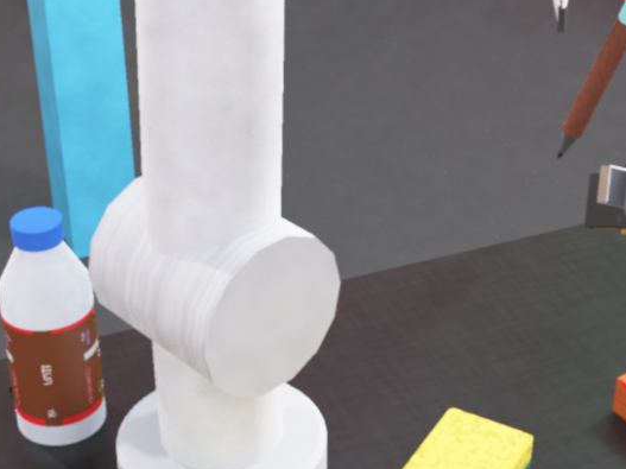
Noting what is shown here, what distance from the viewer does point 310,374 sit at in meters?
0.89

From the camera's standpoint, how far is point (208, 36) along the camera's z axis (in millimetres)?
624

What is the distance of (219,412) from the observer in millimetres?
736

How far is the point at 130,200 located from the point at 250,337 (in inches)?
4.12

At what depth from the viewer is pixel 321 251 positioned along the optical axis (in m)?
0.71

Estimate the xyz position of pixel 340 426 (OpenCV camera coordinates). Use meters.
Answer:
(0.017, 0.123, 0.847)

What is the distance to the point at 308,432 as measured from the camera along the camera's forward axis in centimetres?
78.9

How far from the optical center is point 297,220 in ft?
7.58

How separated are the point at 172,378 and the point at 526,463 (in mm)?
227

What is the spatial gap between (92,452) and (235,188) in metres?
0.25

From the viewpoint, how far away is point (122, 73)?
207.0 cm

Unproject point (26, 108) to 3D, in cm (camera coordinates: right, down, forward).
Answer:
(-58.3, -25.6, 269.6)

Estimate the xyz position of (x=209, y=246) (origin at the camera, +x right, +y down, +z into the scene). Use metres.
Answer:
(-0.053, 0.006, 0.681)

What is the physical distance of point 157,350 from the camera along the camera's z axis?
2.423 feet

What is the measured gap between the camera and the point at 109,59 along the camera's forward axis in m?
2.05
